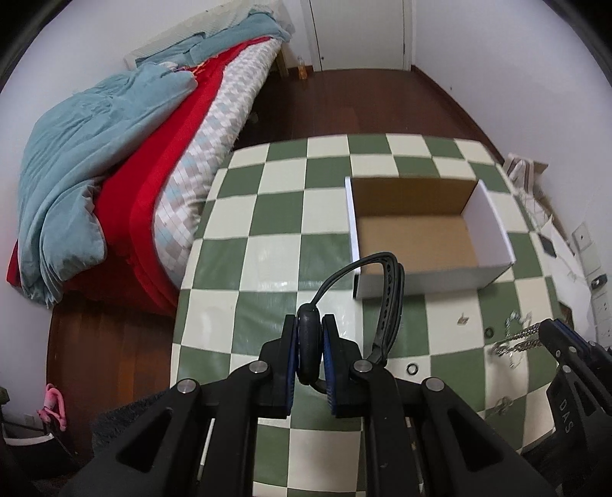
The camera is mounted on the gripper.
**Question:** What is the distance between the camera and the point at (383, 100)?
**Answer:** 49.1 in

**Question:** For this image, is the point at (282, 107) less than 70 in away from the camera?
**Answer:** Yes

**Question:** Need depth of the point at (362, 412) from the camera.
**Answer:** 2.5 in

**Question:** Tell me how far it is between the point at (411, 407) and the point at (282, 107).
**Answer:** 65.6 in

